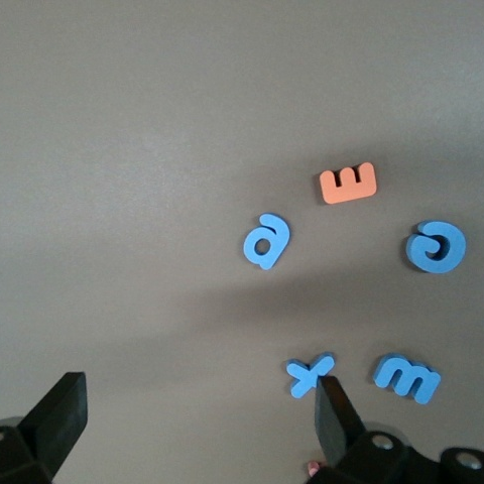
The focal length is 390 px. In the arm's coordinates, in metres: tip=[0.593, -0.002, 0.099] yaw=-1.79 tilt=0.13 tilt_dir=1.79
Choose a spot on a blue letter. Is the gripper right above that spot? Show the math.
Blue letter: pixel (275, 231)
Spot straight below the gripper: (228, 314)
Error right in the image ≈ 0.032 m
Error up in the image ≈ 0.058 m
Image right, in the arm's axes = (cos(yaw), sin(yaw)) = (cos(-1.79), sin(-1.79)) = (-0.217, -0.976)
Image up, in the arm's axes = (-sin(yaw), cos(yaw)) = (0.976, -0.217)
Move = error right × image right + error up × image up = 0.032 × (-0.217, -0.976) + 0.058 × (0.976, -0.217) = (0.050, -0.044) m
Target = tip + move = (0.593, -0.002) + (0.050, -0.044) = (0.643, -0.046) m
Distance to move = √(0.050² + (-0.044)²) = 0.067 m
Lined up (within 0.02 m)? 0.067 ≥ 0.02, so no
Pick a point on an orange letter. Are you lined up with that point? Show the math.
Orange letter: pixel (349, 189)
Spot straight below the gripper: (228, 314)
Error right in the image ≈ 0.076 m
Error up in the image ≈ 0.085 m
Image right, in the arm's axes = (cos(yaw), sin(yaw)) = (cos(-1.79), sin(-1.79)) = (-0.217, -0.976)
Image up, in the arm's axes = (-sin(yaw), cos(yaw)) = (0.976, -0.217)
Move = error right × image right + error up × image up = 0.076 × (-0.217, -0.976) + 0.085 × (0.976, -0.217) = (0.066, -0.093) m
Target = tip + move = (0.593, -0.002) + (0.066, -0.093) = (0.659, -0.095) m
Distance to move = √(0.066² + (-0.093)²) = 0.114 m
Lined up (within 0.02 m)? 0.114 ≥ 0.02, so no
